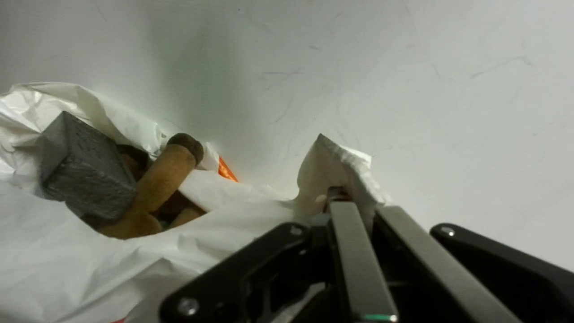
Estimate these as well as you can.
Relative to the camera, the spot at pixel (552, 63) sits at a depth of 23 centimeters.
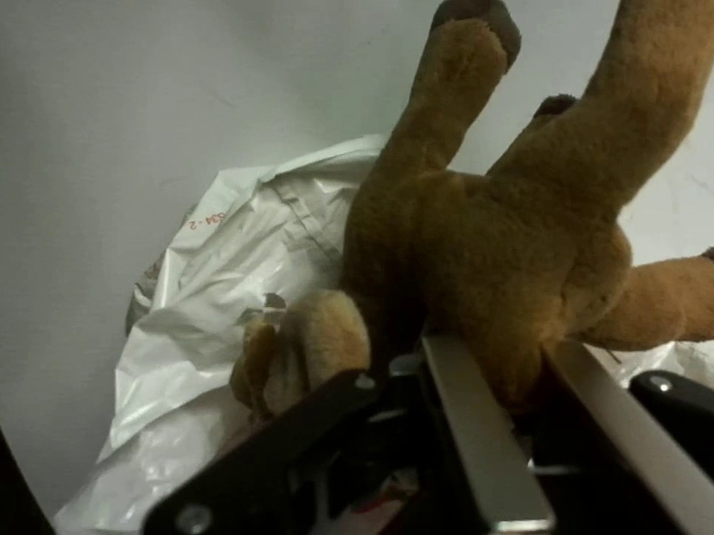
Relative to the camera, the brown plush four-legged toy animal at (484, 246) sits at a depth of 12 centimeters.
